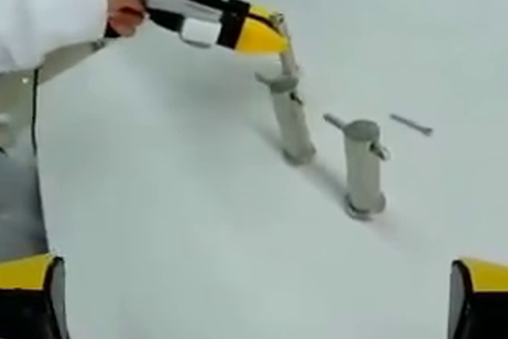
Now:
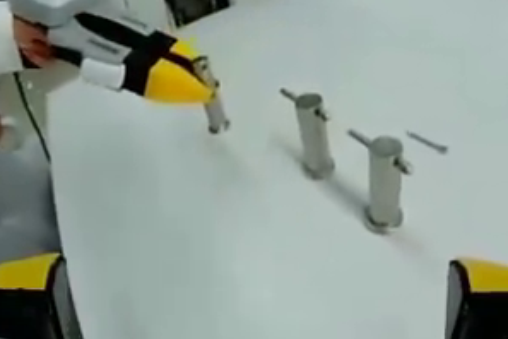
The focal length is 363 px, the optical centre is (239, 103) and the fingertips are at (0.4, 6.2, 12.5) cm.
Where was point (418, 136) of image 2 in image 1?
[402, 118]
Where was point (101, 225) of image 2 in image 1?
[86, 216]
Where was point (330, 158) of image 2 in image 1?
[310, 143]
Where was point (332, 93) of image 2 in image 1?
[314, 75]
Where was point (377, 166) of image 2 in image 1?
[353, 152]
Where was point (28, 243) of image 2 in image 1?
[19, 239]
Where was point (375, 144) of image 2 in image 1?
[351, 128]
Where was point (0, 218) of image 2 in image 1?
out of view
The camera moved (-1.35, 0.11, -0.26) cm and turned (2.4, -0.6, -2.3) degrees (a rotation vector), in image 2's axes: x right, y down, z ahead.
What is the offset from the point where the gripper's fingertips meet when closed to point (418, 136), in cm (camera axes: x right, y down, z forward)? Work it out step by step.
In image 1: (402, 118)
Lens distortion: too large to triangulate
Depth ≈ 27.0 cm
Right of the camera ≈ 14.6 cm
Down from the camera ≈ 2.8 cm
Offset = (right, down, depth) − fingertips = (14.6, 2.8, 27.0) − (0.4, 6.2, 12.5) = (14.2, -3.4, 14.5) cm
Between the fingers? no
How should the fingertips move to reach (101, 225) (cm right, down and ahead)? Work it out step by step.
In image 1: (86, 216)
Lens distortion: too large to triangulate
Depth ≈ 27.5 cm
Right of the camera ≈ -11.5 cm
Down from the camera ≈ 10.2 cm
Offset = (right, down, depth) − fingertips = (-11.5, 10.2, 27.5) − (0.4, 6.2, 12.5) = (-11.9, 4.0, 15.0) cm
Between the fingers? no
